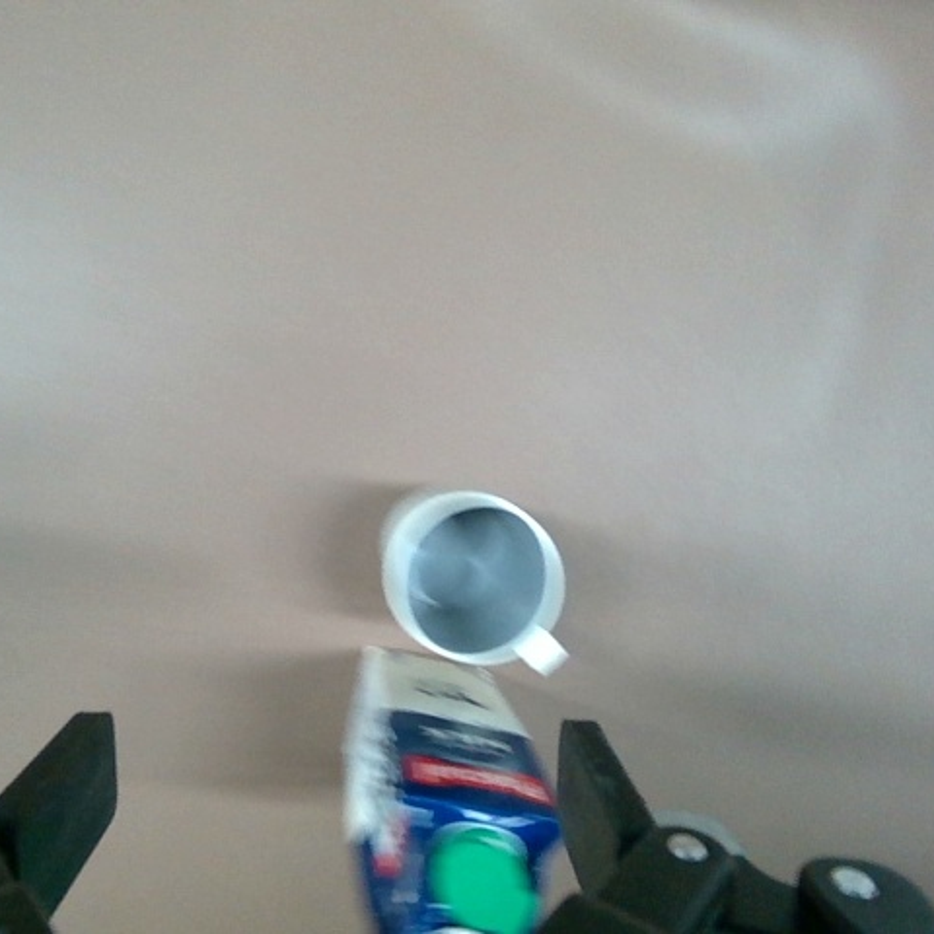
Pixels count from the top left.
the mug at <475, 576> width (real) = 8.9 cm
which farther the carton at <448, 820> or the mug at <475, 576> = the mug
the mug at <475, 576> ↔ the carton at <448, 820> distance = 19.2 cm
